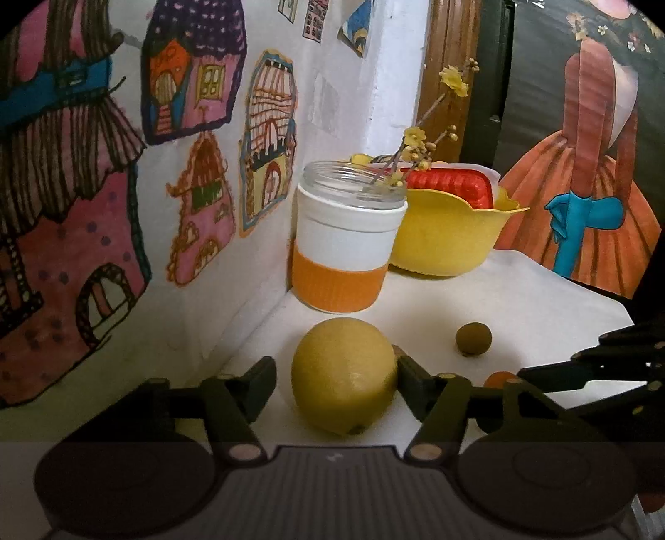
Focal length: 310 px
In reality, the lemon located at (345, 364) is 51 mm wide.
Between the orange dress and the lemon located at (345, 364), the one that lies farther from the camera is the orange dress.
